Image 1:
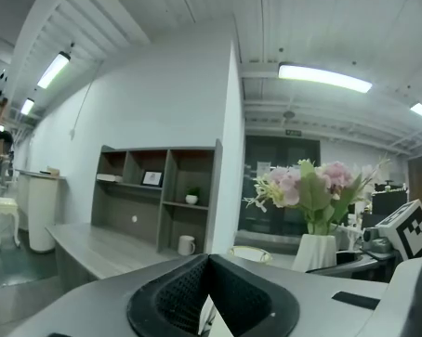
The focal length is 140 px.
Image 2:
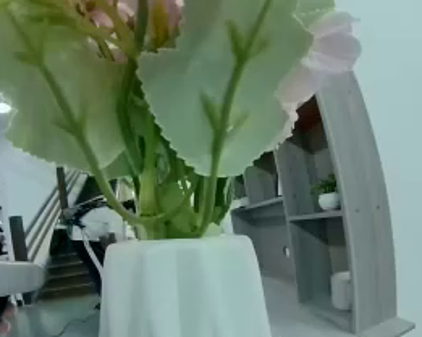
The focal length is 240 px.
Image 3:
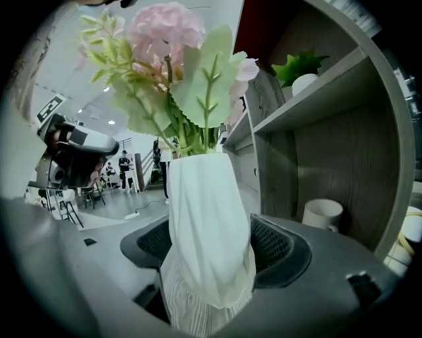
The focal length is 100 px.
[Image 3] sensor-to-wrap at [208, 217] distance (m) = 0.07
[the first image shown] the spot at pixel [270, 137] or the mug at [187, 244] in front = mug at [187, 244]
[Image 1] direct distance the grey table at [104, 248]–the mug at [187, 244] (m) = 0.43
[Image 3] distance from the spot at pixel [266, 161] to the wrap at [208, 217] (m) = 0.22
